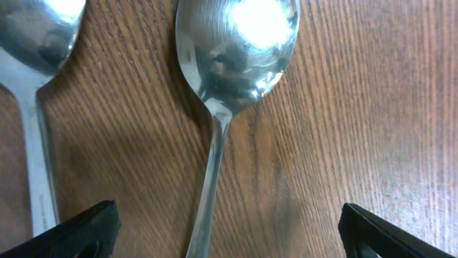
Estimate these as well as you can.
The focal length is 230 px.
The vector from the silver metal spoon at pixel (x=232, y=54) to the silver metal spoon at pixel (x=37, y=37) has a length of 69 mm.
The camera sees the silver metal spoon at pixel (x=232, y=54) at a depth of 86 mm.
